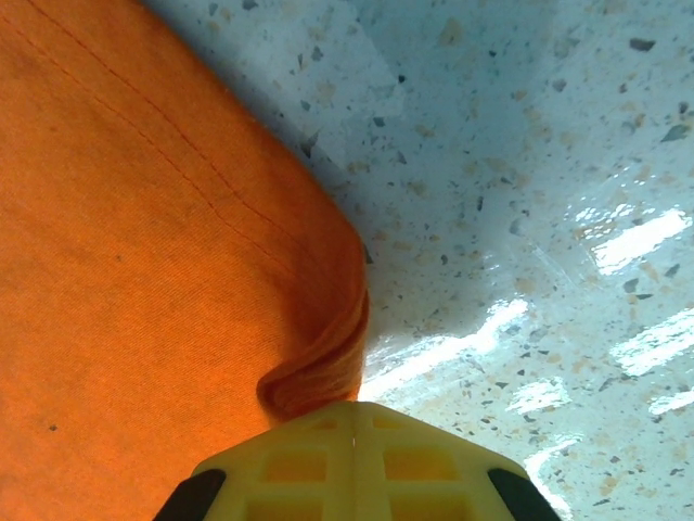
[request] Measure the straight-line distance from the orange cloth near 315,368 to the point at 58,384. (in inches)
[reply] 3.7 inches
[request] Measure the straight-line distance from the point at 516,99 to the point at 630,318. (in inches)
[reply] 2.0 inches
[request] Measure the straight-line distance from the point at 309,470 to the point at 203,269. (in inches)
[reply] 2.1 inches
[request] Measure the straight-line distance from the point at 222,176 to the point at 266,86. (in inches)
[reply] 0.8 inches
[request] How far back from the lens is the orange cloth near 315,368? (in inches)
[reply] 3.8 inches
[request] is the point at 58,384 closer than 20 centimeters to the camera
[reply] yes
